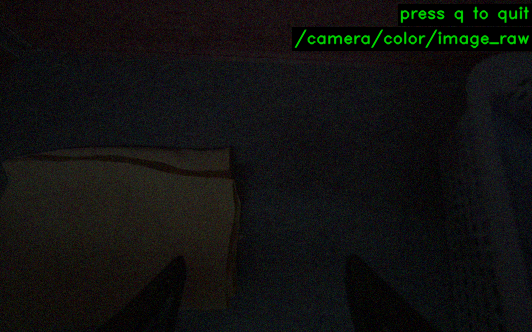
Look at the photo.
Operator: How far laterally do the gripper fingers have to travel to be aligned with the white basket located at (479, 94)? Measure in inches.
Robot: Right 7.1 in
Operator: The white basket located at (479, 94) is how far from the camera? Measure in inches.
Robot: 6.0 in
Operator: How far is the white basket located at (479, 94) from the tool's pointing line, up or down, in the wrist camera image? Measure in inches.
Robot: Up 2.5 in
